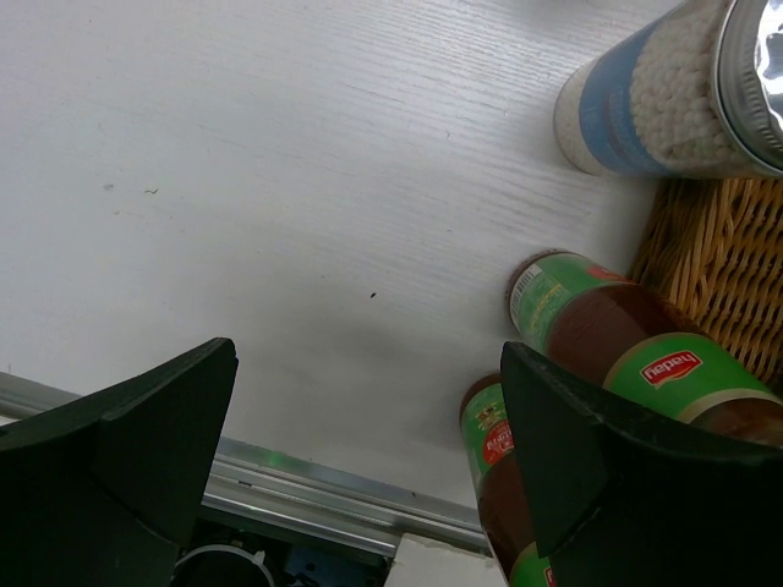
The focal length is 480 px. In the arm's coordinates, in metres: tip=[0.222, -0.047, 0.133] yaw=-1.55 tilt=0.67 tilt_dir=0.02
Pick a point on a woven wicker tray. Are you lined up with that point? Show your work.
Woven wicker tray: pixel (711, 253)
Going straight down, the gripper lands at: (376, 281)
Error right in the picture ≈ 0.143 m
Error up in the picture ≈ 0.024 m
Picture right, in the arm's axes = (cos(yaw), sin(yaw)) = (cos(-1.55), sin(-1.55)) = (0.021, -1.000)
Picture up, in the arm's axes = (-sin(yaw), cos(yaw)) = (1.000, 0.021)
Move = error right · picture right + error up · picture up = 0.143 · (0.021, -1.000) + 0.024 · (1.000, 0.021) = (0.027, -0.142) m
Goal = tip + move = (0.222, -0.047) + (0.027, -0.142) = (0.249, -0.189) m
Length of the move = √(0.027² + (-0.142)²) = 0.145 m
Lined up (within 0.02 m)? 0.145 ≥ 0.02, so no
